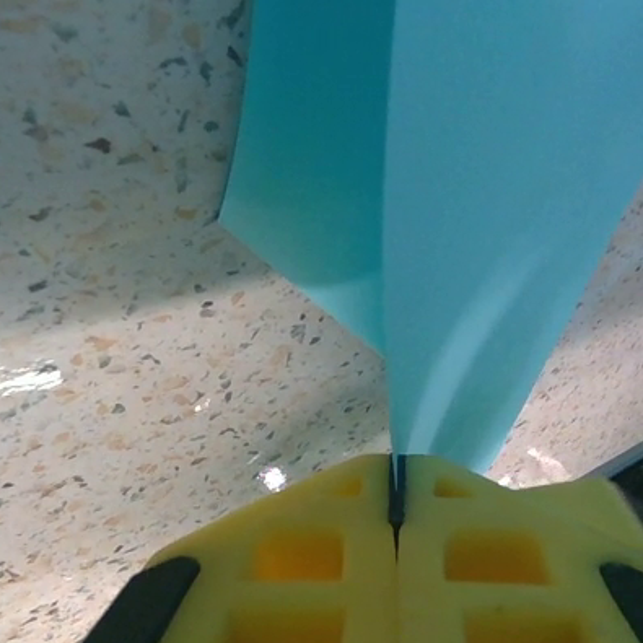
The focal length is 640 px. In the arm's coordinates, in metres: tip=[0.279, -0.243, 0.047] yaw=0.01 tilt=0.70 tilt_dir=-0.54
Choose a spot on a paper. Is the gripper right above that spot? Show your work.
Paper: pixel (568, 111)
Going straight down, the gripper lands at: (278, 325)
Offset right in the picture ≈ 0.062 m
Offset up in the picture ≈ 0.023 m
Picture right, in the arm's axes = (cos(yaw), sin(yaw)) = (cos(0.01), sin(0.01)) = (1.000, 0.010)
Picture up, in the arm's axes = (-sin(yaw), cos(yaw)) = (-0.010, 1.000)
Move = offset right · picture right + offset up · picture up = 0.062 · (1.000, 0.010) + 0.023 · (-0.010, 1.000) = (0.062, 0.024) m
New position = tip + move = (0.279, -0.243) + (0.062, 0.024) = (0.341, -0.219) m
Distance to move = √(0.062² + 0.024²) = 0.066 m
Lined up (within 0.02 m)? 0.066 ≥ 0.02, so no
